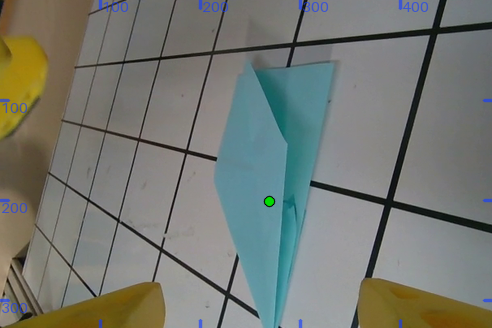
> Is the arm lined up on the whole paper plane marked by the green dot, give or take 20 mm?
no
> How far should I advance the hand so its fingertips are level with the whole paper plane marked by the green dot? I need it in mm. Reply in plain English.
Only counting the approach direction, the whole paper plane marked by the green dot is forward of the fingertip plane by 137 mm.
